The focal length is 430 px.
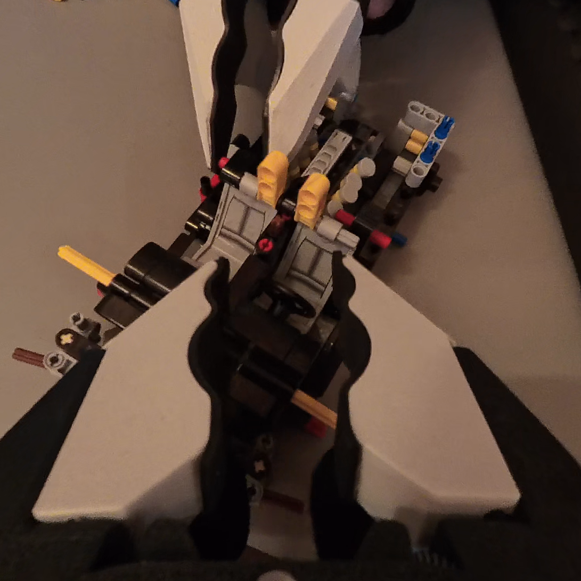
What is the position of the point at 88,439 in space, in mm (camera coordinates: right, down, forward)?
(-35, 26, 72)

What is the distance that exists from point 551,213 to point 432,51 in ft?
0.414

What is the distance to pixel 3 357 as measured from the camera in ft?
0.576

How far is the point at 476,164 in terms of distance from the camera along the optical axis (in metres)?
0.232

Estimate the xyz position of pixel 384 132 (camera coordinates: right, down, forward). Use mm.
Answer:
(52, -86, 239)

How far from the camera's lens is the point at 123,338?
0.096 meters

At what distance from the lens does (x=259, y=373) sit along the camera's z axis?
13.5 cm

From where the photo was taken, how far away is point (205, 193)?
6.98 inches

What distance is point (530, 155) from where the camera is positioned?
0.237 m

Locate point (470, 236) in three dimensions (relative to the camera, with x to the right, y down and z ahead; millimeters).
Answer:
(88, -26, 212)

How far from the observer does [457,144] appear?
0.238m

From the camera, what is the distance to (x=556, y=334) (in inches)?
7.59

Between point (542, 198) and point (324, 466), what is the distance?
175mm

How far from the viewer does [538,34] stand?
253 millimetres
